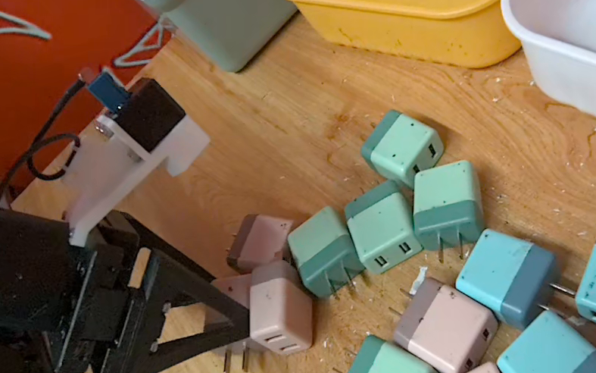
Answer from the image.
How far from the camera would you say pixel (505, 42) is? Reply in plain English. Measured from the camera, pixel (505, 42) is 331 mm away.
From where this photo was taken, how far away is pixel (329, 63)? Reply in plain English. In camera coordinates, pixel (329, 63) has a depth of 495 mm.
Quick sanity check: pixel (304, 326) more than 200 mm out from the camera? Yes.
How far would I have to move to get from pixel (304, 326) to pixel (550, 346) in a straight line? Reply in plain English. As the crow flies, pixel (304, 326) to pixel (550, 346) is 171 mm.
Depth reading at pixel (550, 346)? Reply in plain English. The depth of pixel (550, 346) is 216 mm.
